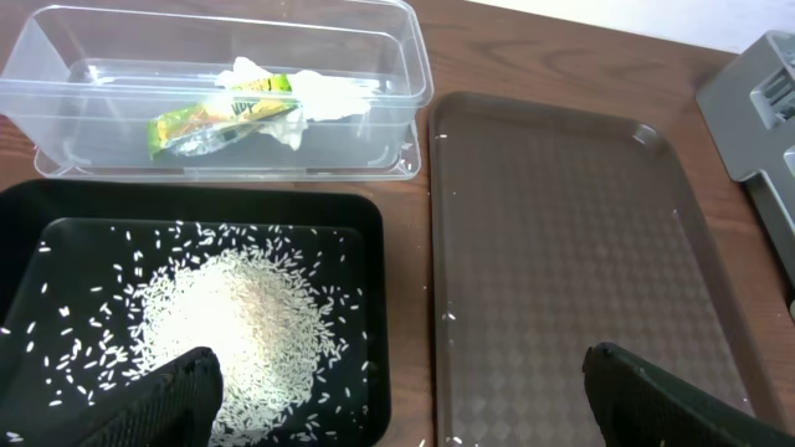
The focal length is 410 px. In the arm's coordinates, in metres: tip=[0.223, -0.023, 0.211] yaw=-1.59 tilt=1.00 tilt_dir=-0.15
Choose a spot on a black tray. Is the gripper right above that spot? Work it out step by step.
Black tray: at (65, 212)
Where the gripper would land: (334, 427)
Error right in the image ≈ -0.225 m
Error up in the image ≈ 0.144 m
Image right, in the arm's axes = (cos(yaw), sin(yaw)) = (cos(-1.59), sin(-1.59)) = (-0.019, -1.000)
Image up, in the arm's axes = (-sin(yaw), cos(yaw)) = (1.000, -0.019)
Move = error right · image right + error up · image up = -0.225 · (-0.019, -1.000) + 0.144 · (1.000, -0.019) = (0.148, 0.222) m
New position = tip + move = (0.223, -0.023) + (0.148, 0.222) = (0.371, 0.199) m
Distance to move = √(0.148² + 0.222²) = 0.267 m
Lined up (within 0.02 m)? 0.267 ≥ 0.02, so no
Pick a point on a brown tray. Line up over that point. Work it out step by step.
Brown tray: at (578, 266)
Where the gripper would land: (334, 427)
Error right in the image ≈ 0.217 m
Error up in the image ≈ 0.143 m
Image right, in the arm's axes = (cos(yaw), sin(yaw)) = (cos(-1.59), sin(-1.59)) = (-0.019, -1.000)
Image up, in the arm's axes = (-sin(yaw), cos(yaw)) = (1.000, -0.019)
Move = error right · image right + error up · image up = 0.217 · (-0.019, -1.000) + 0.143 · (1.000, -0.019) = (0.139, -0.220) m
New position = tip + move = (0.223, -0.023) + (0.139, -0.220) = (0.362, -0.243) m
Distance to move = √(0.139² + (-0.220)²) = 0.260 m
Already lined up (within 0.02 m)? 0.260 ≥ 0.02, so no
